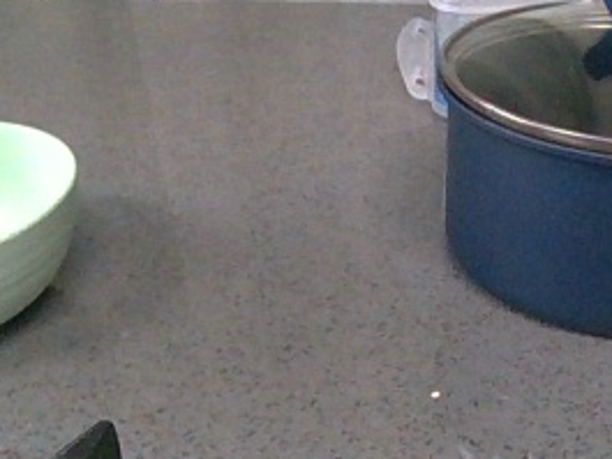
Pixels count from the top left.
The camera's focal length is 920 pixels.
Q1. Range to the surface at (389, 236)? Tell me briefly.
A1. The camera depth at the surface at (389, 236) is 44.4 cm.

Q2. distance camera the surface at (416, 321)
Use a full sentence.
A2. The image puts the surface at (416, 321) at a depth of 38.2 cm.

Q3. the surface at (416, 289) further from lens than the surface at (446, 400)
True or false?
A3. True.

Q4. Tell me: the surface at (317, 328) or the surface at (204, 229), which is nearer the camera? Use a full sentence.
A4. Of the surface at (317, 328) and the surface at (204, 229), the camera is closer to the surface at (317, 328).

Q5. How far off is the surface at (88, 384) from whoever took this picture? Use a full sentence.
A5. From where the picture was taken, the surface at (88, 384) is about 36.0 cm away.

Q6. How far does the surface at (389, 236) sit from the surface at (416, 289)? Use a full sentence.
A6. The surface at (389, 236) lies at a distance from the surface at (416, 289) of about 4.8 cm.

